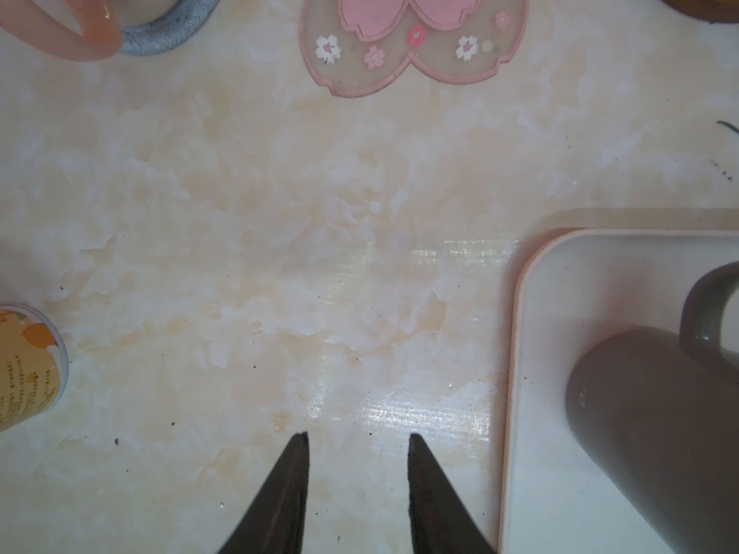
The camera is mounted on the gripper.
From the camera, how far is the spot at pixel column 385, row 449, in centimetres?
19.1 cm
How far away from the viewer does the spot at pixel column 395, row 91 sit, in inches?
6.7 in
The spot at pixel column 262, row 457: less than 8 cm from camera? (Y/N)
N
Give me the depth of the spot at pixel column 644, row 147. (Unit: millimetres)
163 mm
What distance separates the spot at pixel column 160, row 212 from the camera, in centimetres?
18.6 cm
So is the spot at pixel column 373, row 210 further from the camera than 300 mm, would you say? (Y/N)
N
